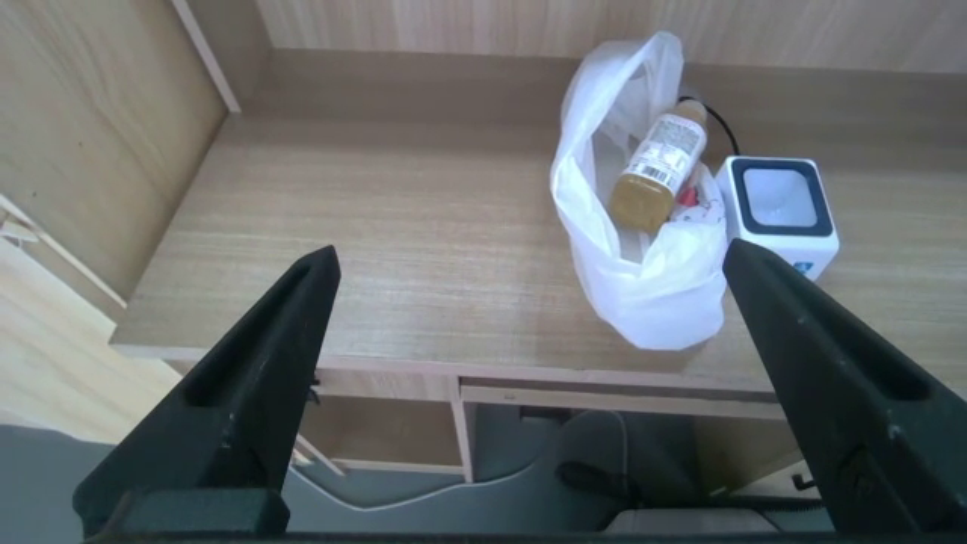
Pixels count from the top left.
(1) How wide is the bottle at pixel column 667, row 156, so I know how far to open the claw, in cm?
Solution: 5 cm wide.
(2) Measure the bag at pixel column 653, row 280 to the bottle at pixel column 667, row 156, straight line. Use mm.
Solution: 180 mm or so.
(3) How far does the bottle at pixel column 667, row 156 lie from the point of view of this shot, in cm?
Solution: 45 cm from the camera.
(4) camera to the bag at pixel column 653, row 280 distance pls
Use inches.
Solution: Its depth is about 12 in.
